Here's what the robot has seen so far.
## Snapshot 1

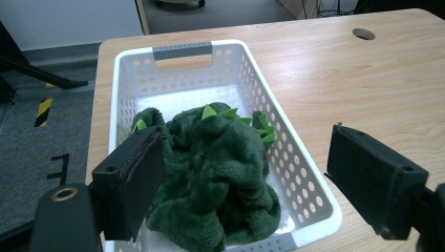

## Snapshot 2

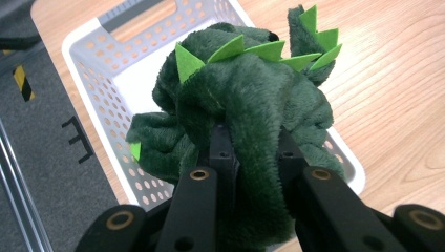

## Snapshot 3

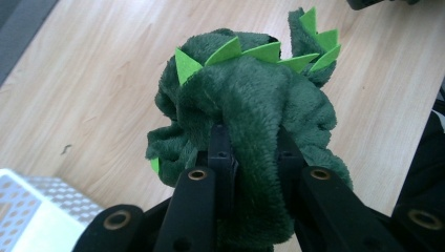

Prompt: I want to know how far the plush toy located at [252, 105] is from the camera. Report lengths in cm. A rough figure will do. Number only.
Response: 8

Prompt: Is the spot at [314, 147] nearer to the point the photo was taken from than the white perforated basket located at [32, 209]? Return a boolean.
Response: True

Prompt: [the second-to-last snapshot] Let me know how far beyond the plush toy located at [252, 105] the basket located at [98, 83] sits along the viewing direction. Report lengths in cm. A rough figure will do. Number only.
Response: 17

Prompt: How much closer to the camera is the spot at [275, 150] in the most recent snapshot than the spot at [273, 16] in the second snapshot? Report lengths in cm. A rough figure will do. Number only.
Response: 21

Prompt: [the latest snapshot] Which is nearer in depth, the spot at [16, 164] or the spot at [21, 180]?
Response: spot at [21, 180]

